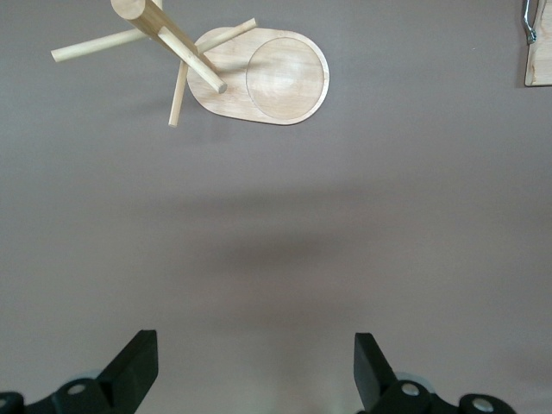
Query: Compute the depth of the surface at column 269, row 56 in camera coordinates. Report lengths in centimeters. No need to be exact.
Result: 50
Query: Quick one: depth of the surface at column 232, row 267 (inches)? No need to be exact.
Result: 23
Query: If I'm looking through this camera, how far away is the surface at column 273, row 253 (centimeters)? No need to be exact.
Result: 58
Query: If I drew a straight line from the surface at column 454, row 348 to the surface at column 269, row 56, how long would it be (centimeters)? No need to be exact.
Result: 62
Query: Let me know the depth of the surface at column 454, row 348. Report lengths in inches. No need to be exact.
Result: 25
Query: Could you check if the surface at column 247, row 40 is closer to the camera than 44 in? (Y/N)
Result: Y
